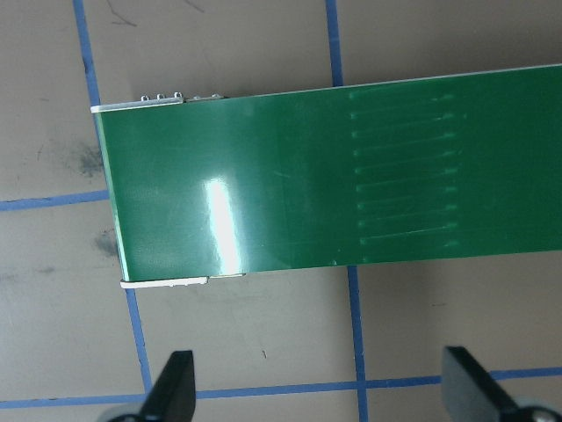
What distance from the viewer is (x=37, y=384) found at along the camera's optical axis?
0.473 m

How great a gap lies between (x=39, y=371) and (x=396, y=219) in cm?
43.9

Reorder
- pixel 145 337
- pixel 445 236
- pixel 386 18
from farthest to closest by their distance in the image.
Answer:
1. pixel 145 337
2. pixel 386 18
3. pixel 445 236

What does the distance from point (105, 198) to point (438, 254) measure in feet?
1.094

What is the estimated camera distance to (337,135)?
1.106 ft

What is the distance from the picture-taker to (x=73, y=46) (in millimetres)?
402

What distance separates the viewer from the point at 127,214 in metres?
0.357

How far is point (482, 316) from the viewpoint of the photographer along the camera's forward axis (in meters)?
0.425

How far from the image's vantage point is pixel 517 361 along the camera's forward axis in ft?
1.416

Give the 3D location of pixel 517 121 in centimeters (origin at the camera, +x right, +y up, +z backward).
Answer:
(18.7, 7.0, -32.7)

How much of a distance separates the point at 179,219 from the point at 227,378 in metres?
0.209

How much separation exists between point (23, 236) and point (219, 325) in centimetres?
23.5

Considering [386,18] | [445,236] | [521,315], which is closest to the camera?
[445,236]

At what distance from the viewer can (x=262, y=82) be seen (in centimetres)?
39.7

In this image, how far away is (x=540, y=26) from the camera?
0.373 meters

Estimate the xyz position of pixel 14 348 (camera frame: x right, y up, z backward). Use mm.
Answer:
(-314, -162, -466)

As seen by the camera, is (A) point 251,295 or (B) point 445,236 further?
(A) point 251,295

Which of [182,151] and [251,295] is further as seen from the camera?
[251,295]

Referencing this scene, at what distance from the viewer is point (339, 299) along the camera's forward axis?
0.432m

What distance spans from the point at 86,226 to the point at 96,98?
0.134 metres

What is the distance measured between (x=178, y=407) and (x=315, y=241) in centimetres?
23.6

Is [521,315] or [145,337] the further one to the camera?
[145,337]

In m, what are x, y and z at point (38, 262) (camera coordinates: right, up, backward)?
(-0.273, -0.059, -0.445)
